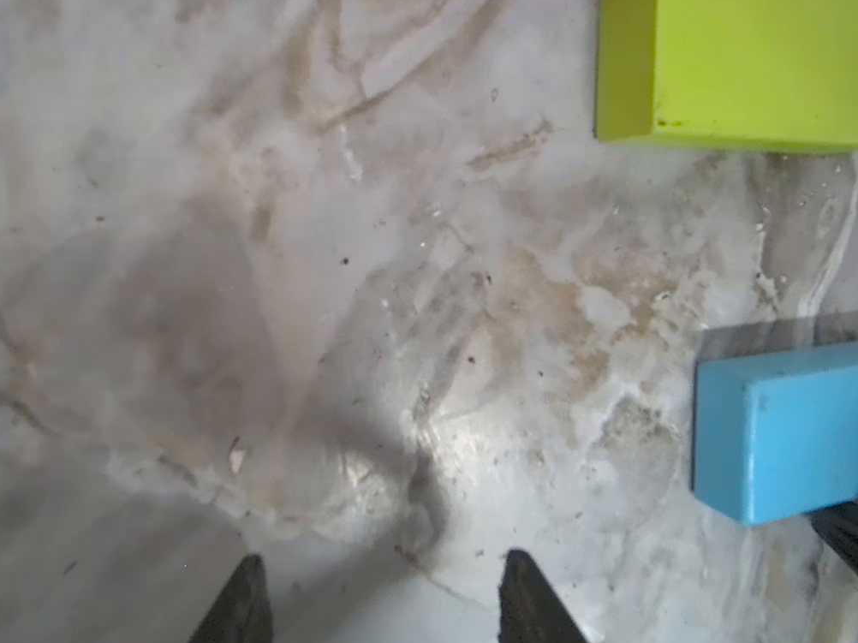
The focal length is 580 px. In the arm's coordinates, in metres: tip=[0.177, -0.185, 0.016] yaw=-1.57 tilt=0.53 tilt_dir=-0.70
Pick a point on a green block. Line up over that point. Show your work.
Green block: pixel (744, 52)
Spot straight below the gripper: (369, 552)
Error right in the image ≈ 0.065 m
Error up in the image ≈ 0.083 m
Image right, in the arm's axes = (cos(yaw), sin(yaw)) = (cos(-1.57), sin(-1.57)) = (0.001, -1.000)
Image up, in the arm's axes = (-sin(yaw), cos(yaw)) = (1.000, 0.001)
Move = error right × image right + error up × image up = 0.065 × (0.001, -1.000) + 0.083 × (1.000, 0.001) = (0.083, -0.065) m
Target = tip + move = (0.177, -0.185) + (0.083, -0.065) = (0.260, -0.250) m
Length of the move = √(0.083² + (-0.065)²) = 0.105 m
Lined up before moving (within 0.02 m)? 0.105 ≥ 0.02, so no
